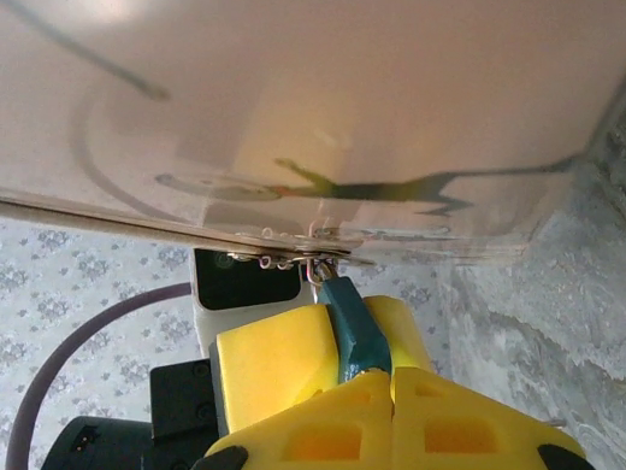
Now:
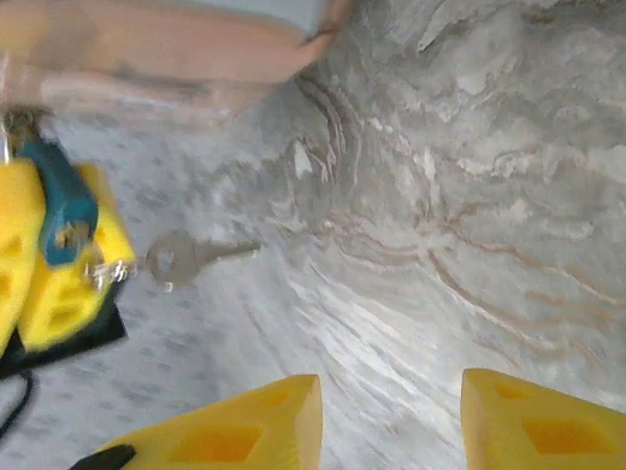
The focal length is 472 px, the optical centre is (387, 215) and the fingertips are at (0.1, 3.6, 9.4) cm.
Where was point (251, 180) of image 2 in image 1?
[560, 363]
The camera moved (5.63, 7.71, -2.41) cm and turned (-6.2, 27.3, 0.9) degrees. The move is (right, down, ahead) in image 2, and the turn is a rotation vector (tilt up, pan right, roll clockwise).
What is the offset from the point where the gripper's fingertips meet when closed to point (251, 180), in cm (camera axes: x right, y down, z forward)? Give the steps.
Match in image 1: (560, 363)
Lens distortion: small
With the camera's turn undone = (560, 363) rotated by (6.2, -27.3, -0.9) degrees = (328, 301)
Shift in y = 301 - 180 = 121 px
Pixels from centre = 301 - 215 = 86 px
Depth = (focal length * move down - pixels from centre * move ahead) / shift = (472 * 7.71 - 86 * (-2.41)) / 121 = (3639.12 - (-207.26)) / 121 = 3846.38 / 121 = 31.8 cm
Right of the camera = (x - centre x) * depth / focal length = (251 - 387) * 31.8 / 472 = -9.2 cm
Down from the camera = (y - centre y) * depth / focal length = (180 - 215) * 31.8 / 472 = -2.4 cm
From the fingertips = (right, down, depth) - fingertips = (-9.2, -2.4, 31.8) - (0.1, 3.6, 9.4) = (-9.3, -6.0, 22.4) cm
Would closing now pinch that exact spot? no
